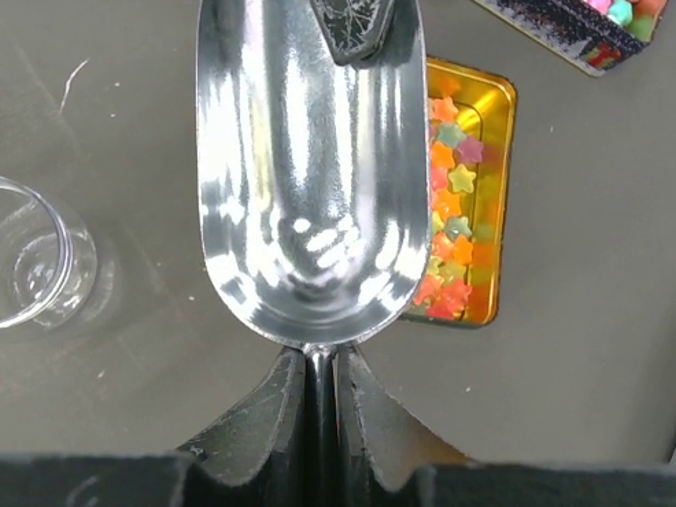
What's the distance to the spot at (x=111, y=270) from the camera position?
A: 28 inches
B: 13 inches
-> B
What's the distance to the spot at (x=587, y=248) from the camera position?
A: 4 inches
B: 33 inches
C: 17 inches
D: 9 inches
-> C
What's the distance to the spot at (x=74, y=251) from the camera position?
A: 40 inches
B: 70 inches
C: 23 inches
D: 13 inches
-> D
What's the distance to the spot at (x=279, y=202) from the camera position?
A: 11 inches
B: 5 inches
C: 21 inches
-> B
What's the distance to the spot at (x=516, y=455) from the camera position?
A: 27 inches
B: 15 inches
-> B
